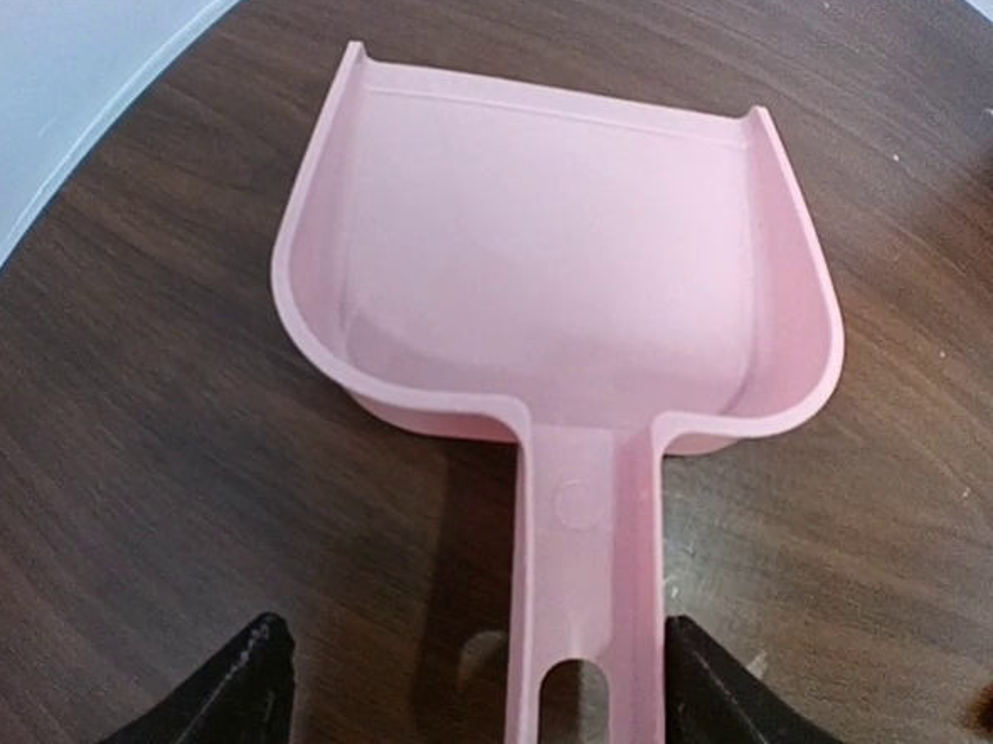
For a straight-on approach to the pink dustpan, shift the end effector 0.027 m right and 0.044 m up.
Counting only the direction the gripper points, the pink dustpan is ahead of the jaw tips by 0.085 m.
